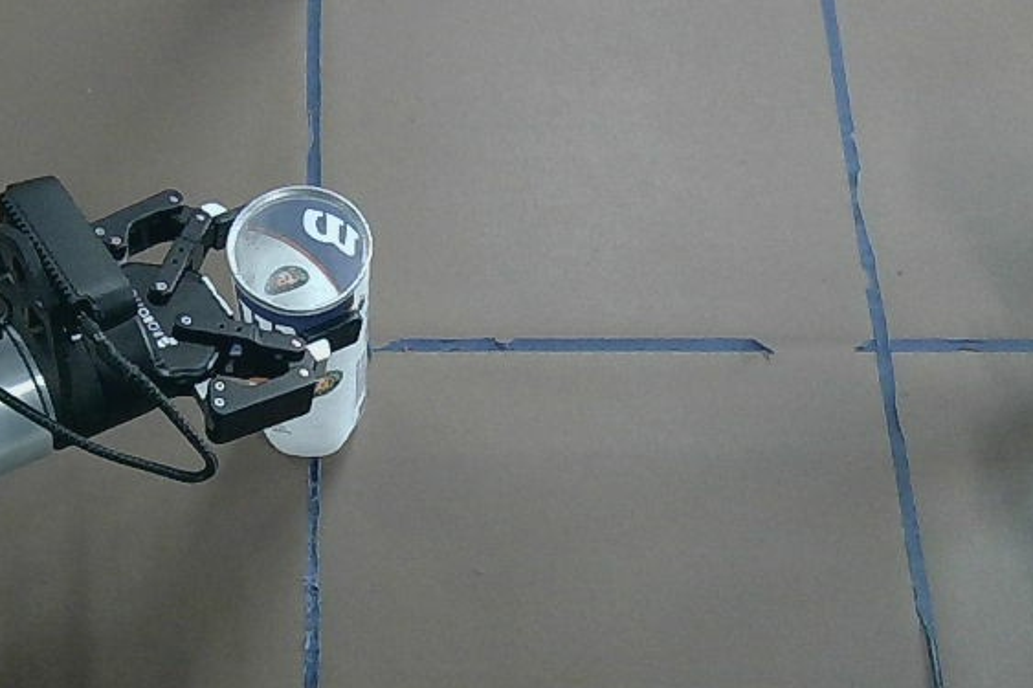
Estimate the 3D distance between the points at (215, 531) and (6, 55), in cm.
41.9
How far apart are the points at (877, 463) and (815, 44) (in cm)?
34.8
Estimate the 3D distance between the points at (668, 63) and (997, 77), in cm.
25.1
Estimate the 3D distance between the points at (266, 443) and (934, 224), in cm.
51.4
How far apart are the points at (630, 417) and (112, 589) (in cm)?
37.0
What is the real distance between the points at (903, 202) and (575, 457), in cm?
32.3
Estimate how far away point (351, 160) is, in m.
0.950
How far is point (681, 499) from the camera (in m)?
0.858
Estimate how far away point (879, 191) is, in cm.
94.0
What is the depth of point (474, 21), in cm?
99.4
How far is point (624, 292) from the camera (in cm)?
91.1
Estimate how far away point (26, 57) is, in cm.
98.2
